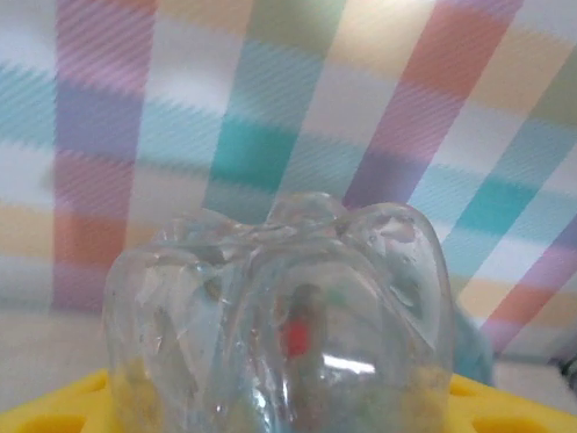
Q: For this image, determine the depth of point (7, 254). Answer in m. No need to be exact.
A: approx. 0.59 m
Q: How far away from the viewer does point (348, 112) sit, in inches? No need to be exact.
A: approx. 20 in
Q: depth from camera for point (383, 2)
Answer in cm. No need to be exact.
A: approx. 45 cm
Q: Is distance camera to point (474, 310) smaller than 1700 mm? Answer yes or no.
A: yes
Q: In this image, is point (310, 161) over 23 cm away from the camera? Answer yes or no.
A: yes
